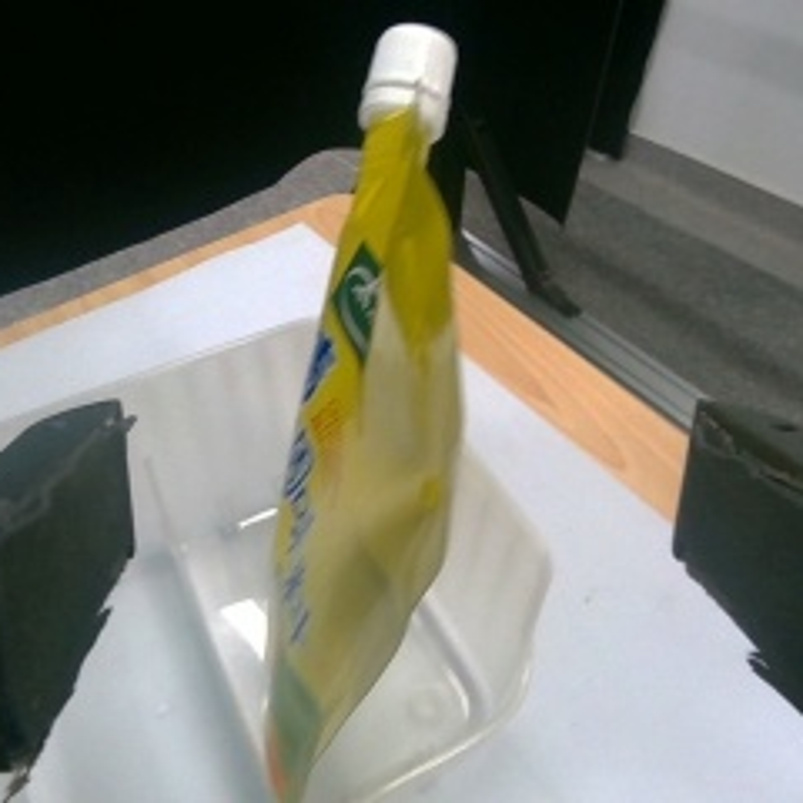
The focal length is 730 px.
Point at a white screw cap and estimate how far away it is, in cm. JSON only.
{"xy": [416, 51], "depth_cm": 16.8}
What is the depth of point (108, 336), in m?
0.414
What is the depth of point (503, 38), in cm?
121.5
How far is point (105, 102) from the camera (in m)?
1.155
